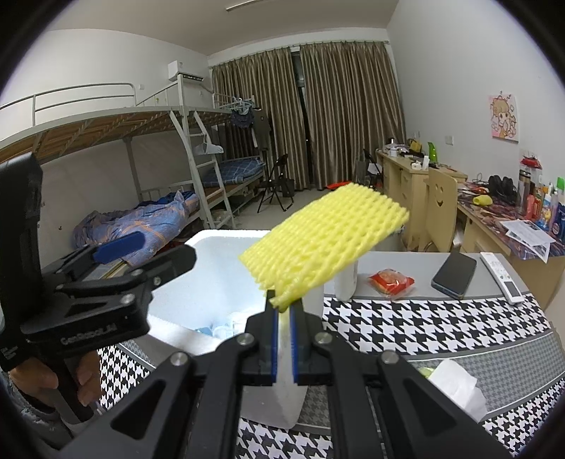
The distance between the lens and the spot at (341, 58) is 8 feet.
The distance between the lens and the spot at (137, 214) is 5 feet.
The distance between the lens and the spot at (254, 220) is 9 feet.
